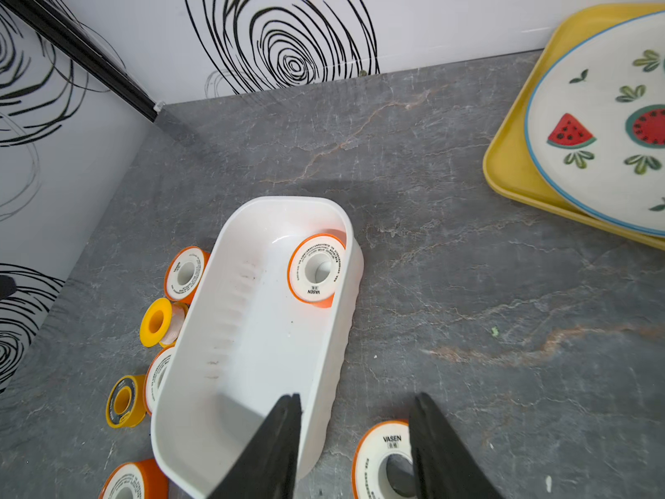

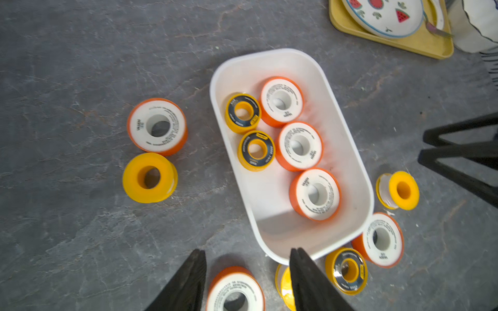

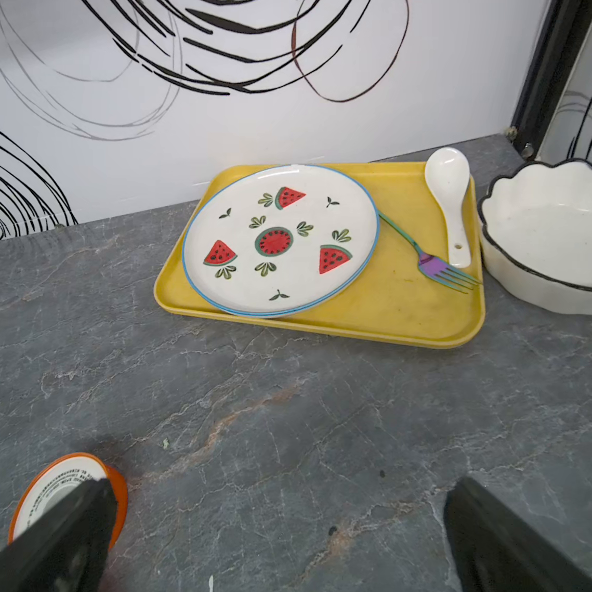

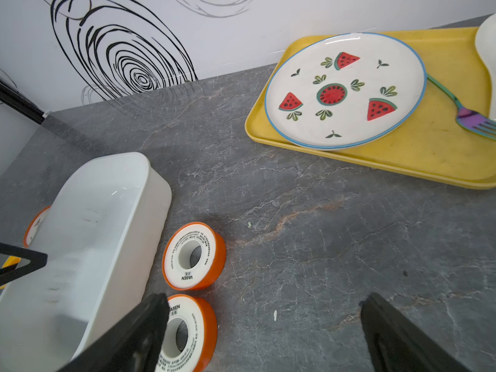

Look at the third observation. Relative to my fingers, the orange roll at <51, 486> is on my left.
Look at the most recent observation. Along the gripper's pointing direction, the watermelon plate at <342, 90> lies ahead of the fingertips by 25.6 centimetres.
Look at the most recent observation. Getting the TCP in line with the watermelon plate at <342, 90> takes 10.8 centimetres right and 6.7 centimetres up.
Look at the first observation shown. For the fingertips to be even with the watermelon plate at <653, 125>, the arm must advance 18.8 centimetres.
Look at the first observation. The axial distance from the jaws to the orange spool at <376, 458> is 6.0 centimetres.
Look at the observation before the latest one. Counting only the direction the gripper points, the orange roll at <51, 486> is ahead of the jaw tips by 10.3 centimetres.
